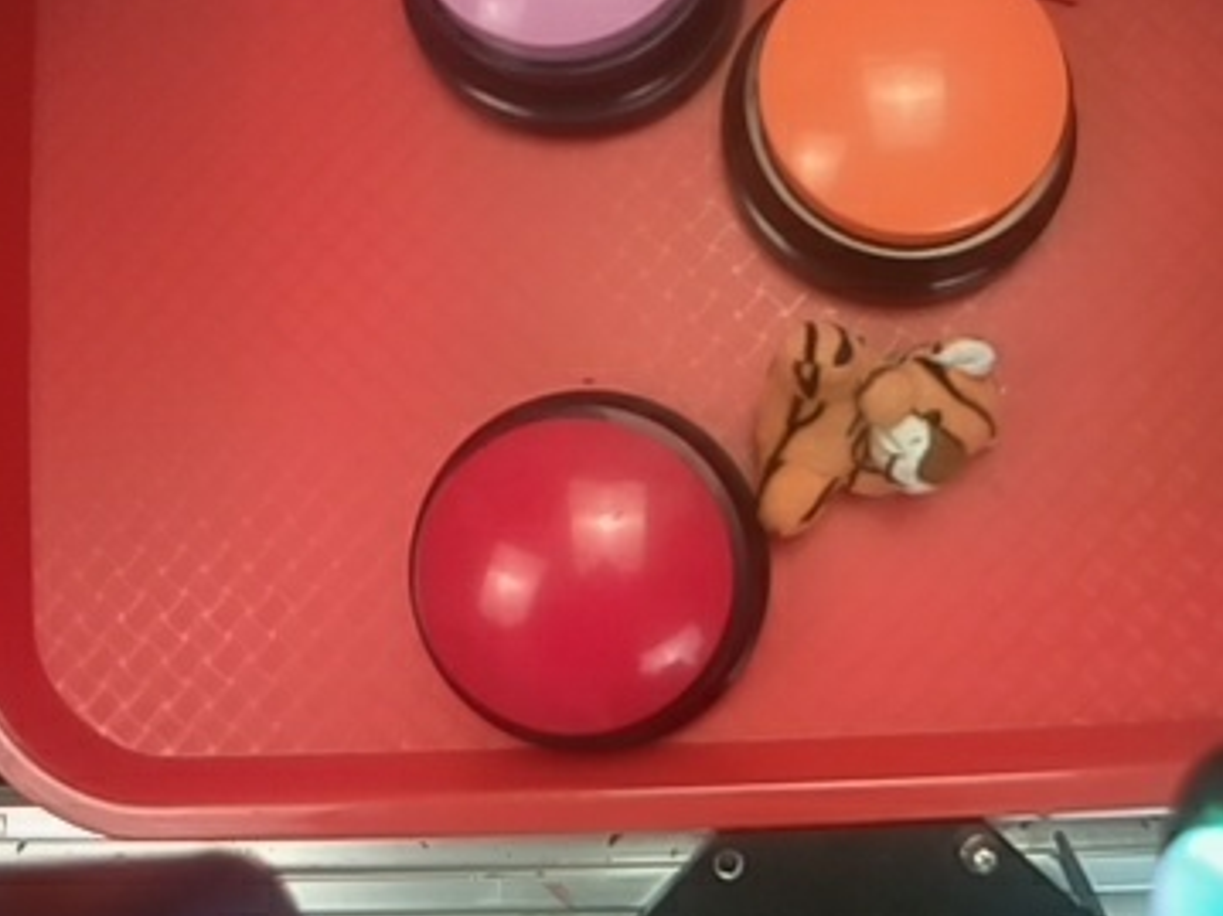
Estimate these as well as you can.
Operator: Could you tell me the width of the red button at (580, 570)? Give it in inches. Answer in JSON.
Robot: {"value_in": 3.2}
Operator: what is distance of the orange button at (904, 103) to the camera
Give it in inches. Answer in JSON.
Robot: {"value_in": 9.9}
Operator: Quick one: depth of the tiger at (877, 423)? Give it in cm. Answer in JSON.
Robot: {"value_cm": 24.9}
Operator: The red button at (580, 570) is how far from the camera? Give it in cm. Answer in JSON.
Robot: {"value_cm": 24.3}
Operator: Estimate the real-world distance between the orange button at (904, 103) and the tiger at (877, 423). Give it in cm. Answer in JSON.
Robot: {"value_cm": 7.3}
